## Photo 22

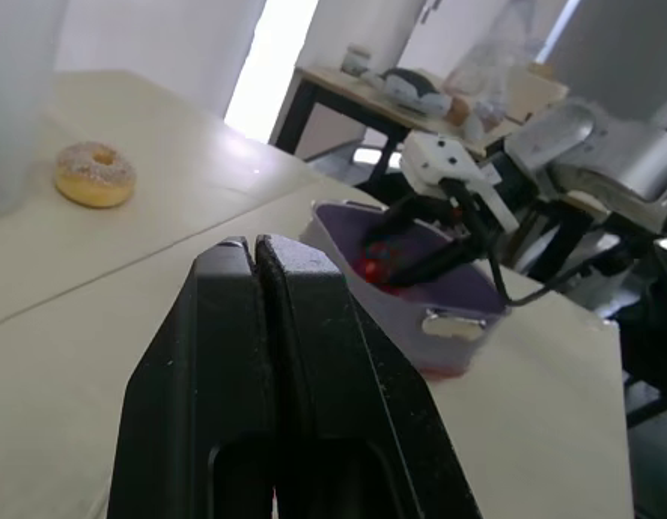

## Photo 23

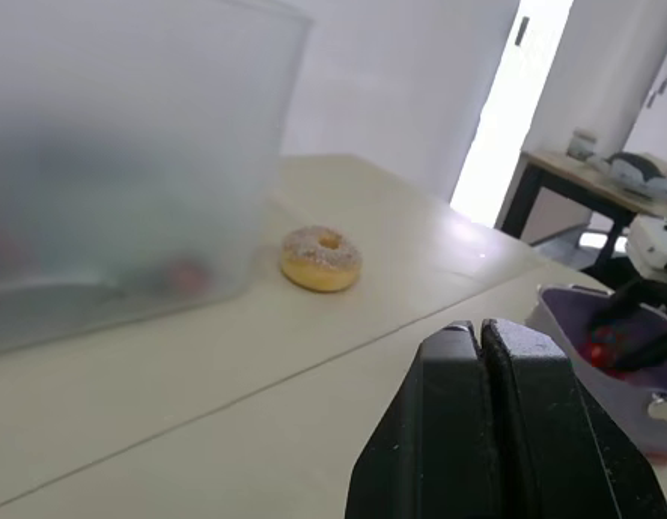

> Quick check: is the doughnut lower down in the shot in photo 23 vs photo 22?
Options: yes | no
yes
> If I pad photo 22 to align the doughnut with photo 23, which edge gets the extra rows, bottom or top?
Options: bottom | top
top
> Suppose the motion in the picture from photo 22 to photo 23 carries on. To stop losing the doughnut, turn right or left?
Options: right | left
right
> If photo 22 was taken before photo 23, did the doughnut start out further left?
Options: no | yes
yes
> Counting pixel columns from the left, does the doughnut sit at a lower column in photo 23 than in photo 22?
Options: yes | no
no
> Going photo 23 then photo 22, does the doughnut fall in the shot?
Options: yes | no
no
